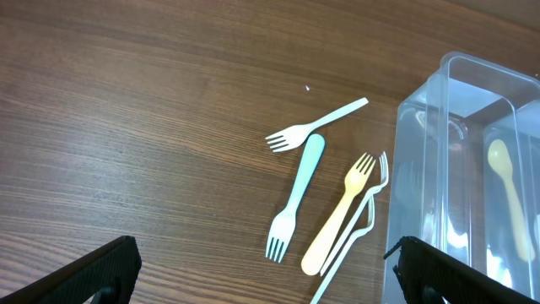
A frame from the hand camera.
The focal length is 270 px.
Prompt: Measured horizontally, which side edge of the photo is a shorter distance from the yellow fork at [359, 173]: right or left?
Response: right

Prompt: If the left and right halves of the photo were swapped, would the yellow fork at [359, 173] end up in the left half?
Response: yes

